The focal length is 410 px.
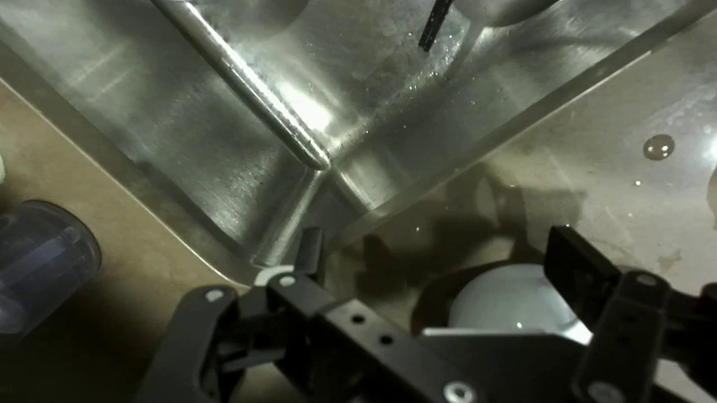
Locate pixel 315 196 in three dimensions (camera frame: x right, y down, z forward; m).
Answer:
(-0.039, -0.005, 0.352)

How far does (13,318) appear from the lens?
21.7cm

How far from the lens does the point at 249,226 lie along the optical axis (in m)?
0.297

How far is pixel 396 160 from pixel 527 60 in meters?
0.134

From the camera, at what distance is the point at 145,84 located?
296mm

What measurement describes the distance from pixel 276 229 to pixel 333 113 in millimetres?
134

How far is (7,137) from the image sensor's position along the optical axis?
0.228 metres

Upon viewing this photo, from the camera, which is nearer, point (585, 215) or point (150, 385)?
point (150, 385)

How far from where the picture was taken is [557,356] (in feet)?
0.292

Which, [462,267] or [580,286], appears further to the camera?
[462,267]

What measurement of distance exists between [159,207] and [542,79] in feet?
0.954

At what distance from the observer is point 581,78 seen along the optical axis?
180 mm

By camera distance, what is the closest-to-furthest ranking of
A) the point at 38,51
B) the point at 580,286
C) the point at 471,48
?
1. the point at 580,286
2. the point at 38,51
3. the point at 471,48

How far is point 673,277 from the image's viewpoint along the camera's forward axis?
20.5 centimetres

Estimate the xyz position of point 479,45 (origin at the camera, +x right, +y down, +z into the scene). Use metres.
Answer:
(0.096, -0.127, 0.333)

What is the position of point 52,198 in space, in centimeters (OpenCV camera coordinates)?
(-18.3, -0.2, 24.4)

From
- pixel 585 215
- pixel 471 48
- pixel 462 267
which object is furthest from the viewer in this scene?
pixel 471 48

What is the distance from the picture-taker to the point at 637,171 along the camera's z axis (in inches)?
7.20

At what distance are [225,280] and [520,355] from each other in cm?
20.4

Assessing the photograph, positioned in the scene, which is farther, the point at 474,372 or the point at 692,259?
the point at 692,259

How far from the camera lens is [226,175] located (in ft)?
1.016

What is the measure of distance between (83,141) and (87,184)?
25 millimetres
